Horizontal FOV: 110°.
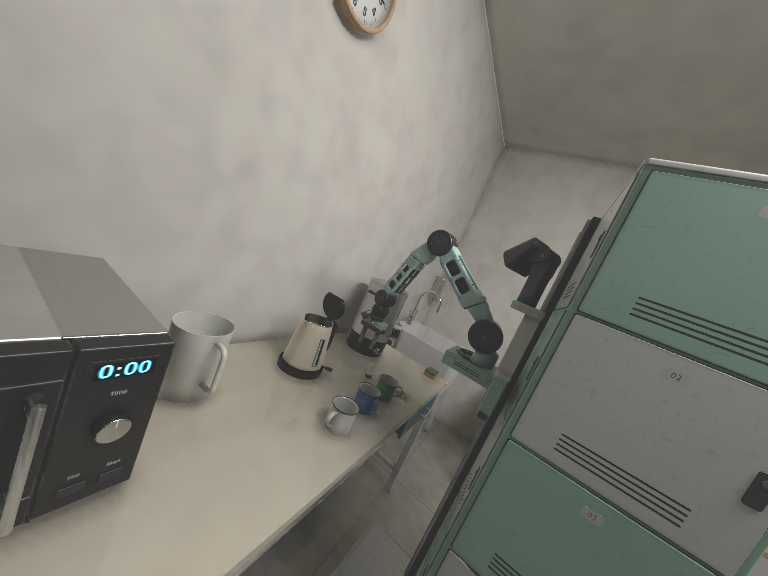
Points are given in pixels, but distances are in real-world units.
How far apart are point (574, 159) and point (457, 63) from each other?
159.0 centimetres

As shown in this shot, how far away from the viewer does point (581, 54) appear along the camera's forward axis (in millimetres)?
1518

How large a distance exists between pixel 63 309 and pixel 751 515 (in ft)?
3.586

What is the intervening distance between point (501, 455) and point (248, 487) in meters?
0.538

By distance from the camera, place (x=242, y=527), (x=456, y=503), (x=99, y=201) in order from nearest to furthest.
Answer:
(x=242, y=527) → (x=99, y=201) → (x=456, y=503)

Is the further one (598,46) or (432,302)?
(432,302)

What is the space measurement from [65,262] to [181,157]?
0.348 m

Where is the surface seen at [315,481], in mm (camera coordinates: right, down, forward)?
(-161, 456, 638)

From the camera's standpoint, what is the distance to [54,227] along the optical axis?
57.6 centimetres

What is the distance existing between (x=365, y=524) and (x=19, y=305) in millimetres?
1675

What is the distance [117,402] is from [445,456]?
7.912 feet

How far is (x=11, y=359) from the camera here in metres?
0.302

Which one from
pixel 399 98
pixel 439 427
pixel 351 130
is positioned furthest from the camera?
pixel 439 427

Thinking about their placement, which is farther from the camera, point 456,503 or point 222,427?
point 456,503

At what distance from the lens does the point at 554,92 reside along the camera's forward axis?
1842mm

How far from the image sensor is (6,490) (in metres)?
0.346

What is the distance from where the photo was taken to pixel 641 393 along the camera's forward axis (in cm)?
49.0

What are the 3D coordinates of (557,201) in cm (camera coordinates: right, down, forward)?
(157.1, -78.3, 245.2)

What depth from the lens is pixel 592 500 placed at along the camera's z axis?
509 mm

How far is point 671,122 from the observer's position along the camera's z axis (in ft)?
5.546

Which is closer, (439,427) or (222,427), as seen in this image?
(222,427)

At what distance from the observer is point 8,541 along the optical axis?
0.365 meters

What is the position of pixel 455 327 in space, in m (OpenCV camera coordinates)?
(0.734, 0.406, 2.782)
